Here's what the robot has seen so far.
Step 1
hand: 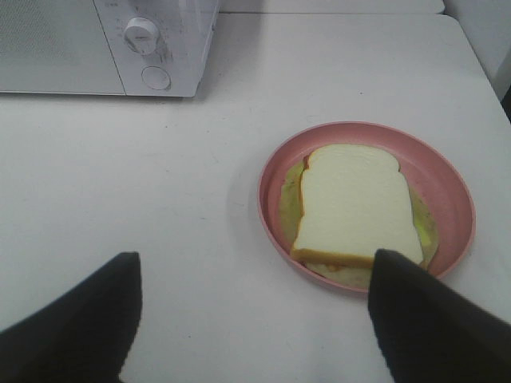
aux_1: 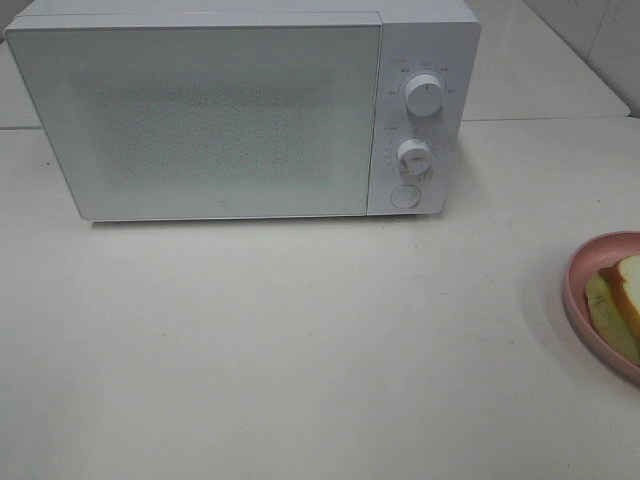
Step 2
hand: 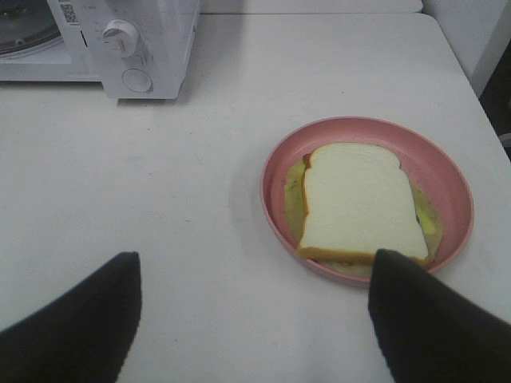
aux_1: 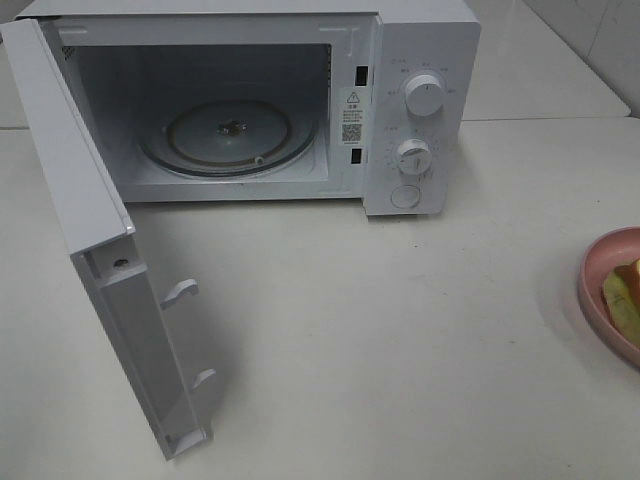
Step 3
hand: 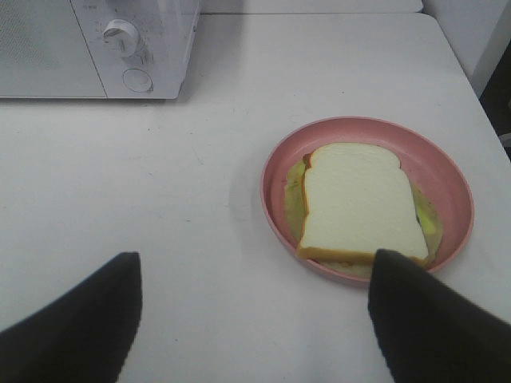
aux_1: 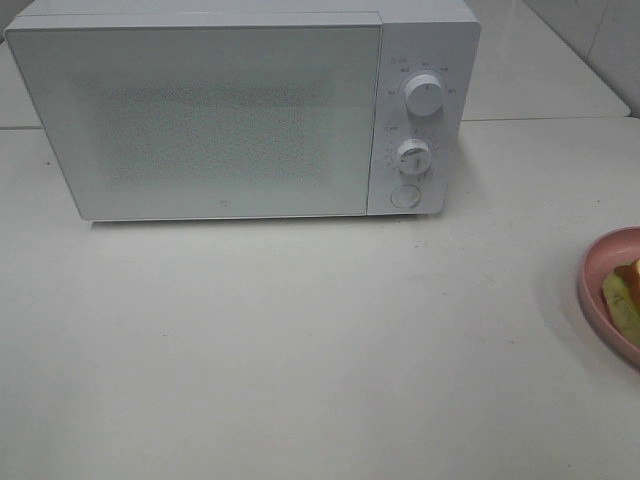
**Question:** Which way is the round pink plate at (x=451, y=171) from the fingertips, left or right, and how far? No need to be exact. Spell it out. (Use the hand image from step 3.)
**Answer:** Right twenty-one centimetres.

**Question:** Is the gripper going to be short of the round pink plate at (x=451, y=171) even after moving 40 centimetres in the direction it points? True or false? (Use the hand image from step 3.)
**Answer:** False.

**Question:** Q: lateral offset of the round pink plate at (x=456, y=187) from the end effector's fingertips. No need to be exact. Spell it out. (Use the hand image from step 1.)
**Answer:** Right twenty-one centimetres.

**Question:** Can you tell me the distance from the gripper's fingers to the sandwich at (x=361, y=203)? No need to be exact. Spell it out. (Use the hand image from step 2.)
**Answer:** Twenty-six centimetres.

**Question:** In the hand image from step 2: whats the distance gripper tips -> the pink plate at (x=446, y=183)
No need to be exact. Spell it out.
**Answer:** Thirty-six centimetres.

